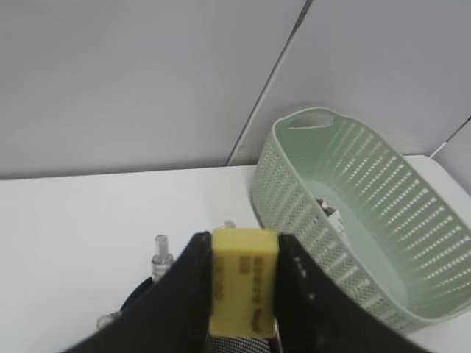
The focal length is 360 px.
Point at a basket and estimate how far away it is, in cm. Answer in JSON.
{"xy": [353, 221], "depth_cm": 41.4}
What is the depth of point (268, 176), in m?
0.336
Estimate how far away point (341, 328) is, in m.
0.068
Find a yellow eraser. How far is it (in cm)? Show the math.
Position in the image: (243, 287)
Edges: (242, 337), (245, 228)
Apparent size = √((245 − 242)² + (337 − 228)²) = 109 px
Physical size ≈ 3.3 cm
Depth = focal length × physical size / apparent size = 360 × 3.3 / 109 = 10.9 cm
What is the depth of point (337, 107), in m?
0.417
